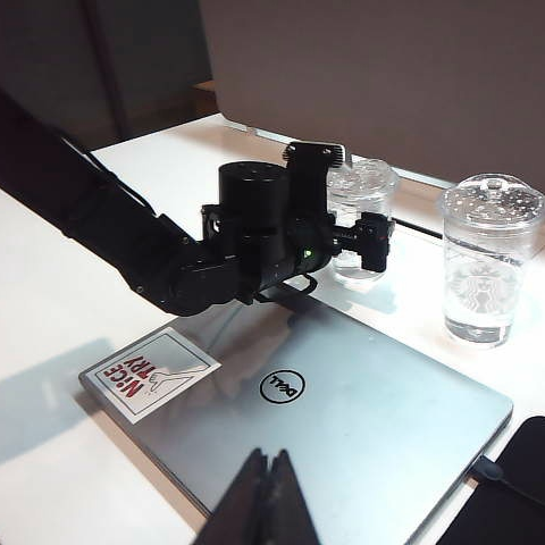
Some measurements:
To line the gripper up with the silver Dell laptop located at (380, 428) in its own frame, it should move 2 inches right and 9 inches down.
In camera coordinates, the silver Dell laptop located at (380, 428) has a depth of 16 inches.
